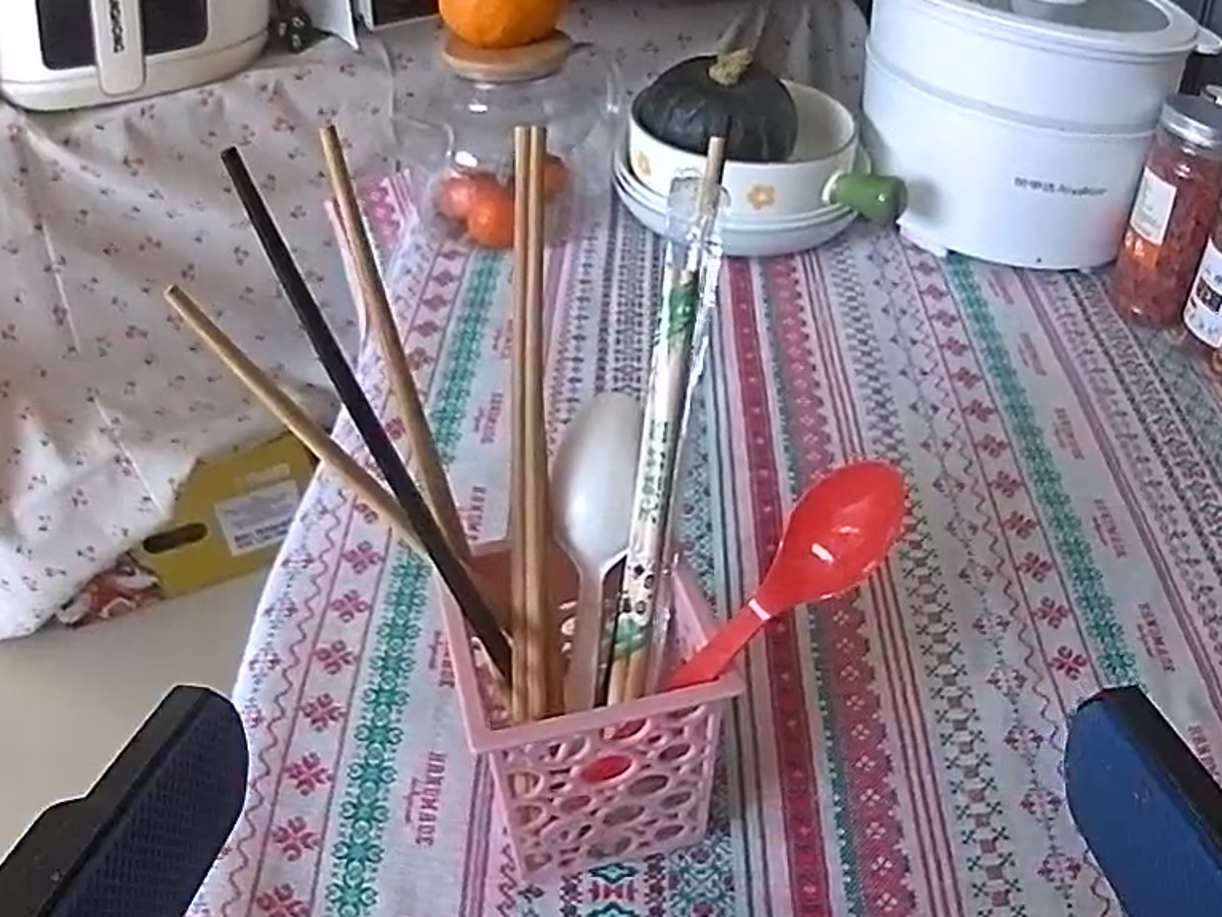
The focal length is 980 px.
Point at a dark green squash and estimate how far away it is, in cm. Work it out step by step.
Location: (713, 96)
Edges: (633, 106), (794, 106)
Span in pixels = 794 - 633 = 161 px
Actual span ≈ 10.5 cm
Depth = focal length × actual span / span in pixels = 980 × 10.5 / 161 = 63.9 cm
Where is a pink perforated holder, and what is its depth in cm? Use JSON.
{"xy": [615, 782], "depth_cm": 28.7}
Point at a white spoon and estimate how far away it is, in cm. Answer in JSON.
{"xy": [598, 456], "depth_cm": 30.1}
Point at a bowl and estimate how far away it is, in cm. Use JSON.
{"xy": [785, 189], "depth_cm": 59.3}
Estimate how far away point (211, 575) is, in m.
0.795
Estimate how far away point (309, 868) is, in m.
0.311
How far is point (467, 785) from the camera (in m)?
0.345
